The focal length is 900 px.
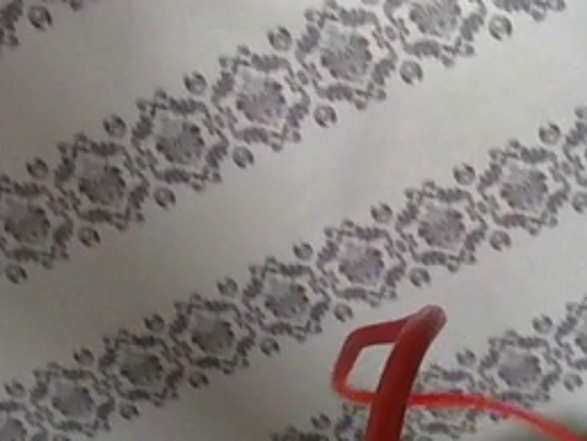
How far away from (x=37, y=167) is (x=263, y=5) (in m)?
0.181

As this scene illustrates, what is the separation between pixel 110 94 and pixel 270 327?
195 millimetres

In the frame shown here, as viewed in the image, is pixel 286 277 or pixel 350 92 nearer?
pixel 350 92

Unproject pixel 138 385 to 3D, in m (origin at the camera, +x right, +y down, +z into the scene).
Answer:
(-0.111, 0.119, 0.661)

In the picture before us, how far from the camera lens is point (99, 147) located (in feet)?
1.893

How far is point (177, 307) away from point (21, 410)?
0.150 meters

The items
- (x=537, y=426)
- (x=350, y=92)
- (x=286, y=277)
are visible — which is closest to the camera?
(x=350, y=92)

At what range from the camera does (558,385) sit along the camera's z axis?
0.648 metres

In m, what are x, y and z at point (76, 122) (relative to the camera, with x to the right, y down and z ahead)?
(-0.134, -0.061, 0.569)

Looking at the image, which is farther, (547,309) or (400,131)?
(547,309)

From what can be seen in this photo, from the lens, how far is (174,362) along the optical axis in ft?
2.136

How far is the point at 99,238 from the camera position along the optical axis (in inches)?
23.93

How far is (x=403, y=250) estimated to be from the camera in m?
0.603

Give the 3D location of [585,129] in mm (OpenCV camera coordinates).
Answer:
(185, -58, 557)

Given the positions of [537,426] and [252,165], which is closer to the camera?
[252,165]

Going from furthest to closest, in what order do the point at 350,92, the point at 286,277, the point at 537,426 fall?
the point at 537,426
the point at 286,277
the point at 350,92

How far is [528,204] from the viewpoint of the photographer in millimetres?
584

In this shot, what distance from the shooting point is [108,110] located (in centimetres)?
56.5

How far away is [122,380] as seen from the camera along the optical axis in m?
0.660

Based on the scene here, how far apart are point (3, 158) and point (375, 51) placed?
0.245 metres

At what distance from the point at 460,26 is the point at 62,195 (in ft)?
0.902

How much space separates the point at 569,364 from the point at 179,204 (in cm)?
30.0

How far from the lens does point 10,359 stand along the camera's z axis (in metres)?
0.655
